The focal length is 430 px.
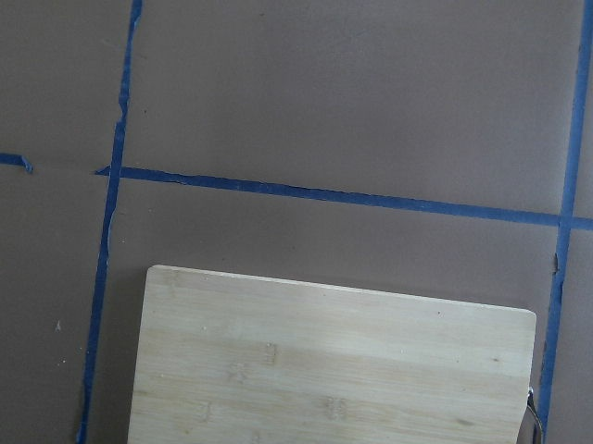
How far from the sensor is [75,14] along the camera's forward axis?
39.9 cm

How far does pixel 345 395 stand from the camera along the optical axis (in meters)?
0.365

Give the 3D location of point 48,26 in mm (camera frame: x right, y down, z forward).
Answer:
(-234, -183, 400)

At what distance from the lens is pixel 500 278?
1.230 ft

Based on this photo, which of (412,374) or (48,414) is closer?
(412,374)

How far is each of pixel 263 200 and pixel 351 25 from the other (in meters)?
0.177

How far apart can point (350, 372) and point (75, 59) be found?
378mm

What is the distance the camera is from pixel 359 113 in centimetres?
38.4

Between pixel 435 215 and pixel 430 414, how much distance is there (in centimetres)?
17.1

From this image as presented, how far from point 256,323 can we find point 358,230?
0.121 meters

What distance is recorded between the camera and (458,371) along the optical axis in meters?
0.362

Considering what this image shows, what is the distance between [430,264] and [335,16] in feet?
0.783

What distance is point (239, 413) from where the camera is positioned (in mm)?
368

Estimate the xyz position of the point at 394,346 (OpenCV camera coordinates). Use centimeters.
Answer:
(8.2, 10.7, 36.4)

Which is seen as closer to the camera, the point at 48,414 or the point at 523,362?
the point at 523,362

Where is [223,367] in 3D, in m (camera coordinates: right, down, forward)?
(-0.064, 0.127, 0.370)

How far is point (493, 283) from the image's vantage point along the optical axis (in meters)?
0.375

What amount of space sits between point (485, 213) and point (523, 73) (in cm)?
12.8

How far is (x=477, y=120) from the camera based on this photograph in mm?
379

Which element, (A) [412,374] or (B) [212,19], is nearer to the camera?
(A) [412,374]

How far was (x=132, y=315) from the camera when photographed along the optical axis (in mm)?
391
